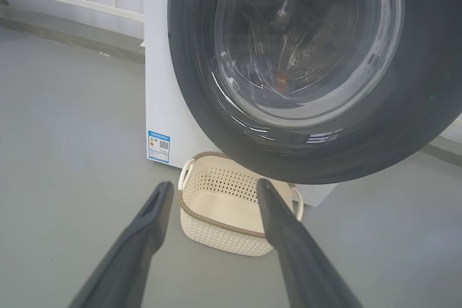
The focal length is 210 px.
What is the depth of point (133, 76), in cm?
100.4
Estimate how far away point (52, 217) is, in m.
0.462
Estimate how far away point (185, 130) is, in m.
0.555
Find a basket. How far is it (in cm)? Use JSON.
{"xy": [220, 231], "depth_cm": 41.1}
